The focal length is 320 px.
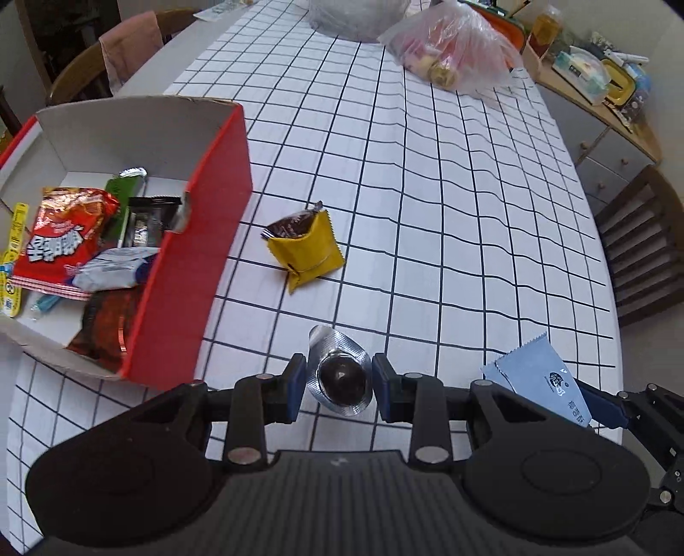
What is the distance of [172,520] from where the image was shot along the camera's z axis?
0.038 meters

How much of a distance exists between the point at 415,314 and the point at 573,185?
39.1 cm

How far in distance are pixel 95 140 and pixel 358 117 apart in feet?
1.052

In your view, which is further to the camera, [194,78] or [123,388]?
[194,78]

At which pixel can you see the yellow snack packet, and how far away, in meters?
[306,252], 0.246 meters

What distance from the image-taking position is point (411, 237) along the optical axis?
311 millimetres

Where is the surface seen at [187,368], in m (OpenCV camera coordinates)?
(-0.113, 0.062, 0.216)

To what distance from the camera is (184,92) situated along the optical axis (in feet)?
1.196

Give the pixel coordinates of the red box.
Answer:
(193, 265)

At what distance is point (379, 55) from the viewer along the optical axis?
0.458 m

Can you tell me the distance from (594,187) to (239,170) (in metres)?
1.085

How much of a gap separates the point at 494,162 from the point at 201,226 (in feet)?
1.245

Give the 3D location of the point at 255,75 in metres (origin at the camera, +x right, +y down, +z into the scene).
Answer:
(-0.124, -0.312, 0.393)

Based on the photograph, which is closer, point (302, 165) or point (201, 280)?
point (201, 280)

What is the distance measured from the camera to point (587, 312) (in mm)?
309

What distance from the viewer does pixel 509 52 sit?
376 millimetres

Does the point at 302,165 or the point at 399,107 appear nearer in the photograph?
the point at 302,165

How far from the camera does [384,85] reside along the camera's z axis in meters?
0.417

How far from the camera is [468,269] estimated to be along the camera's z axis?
30.5 cm
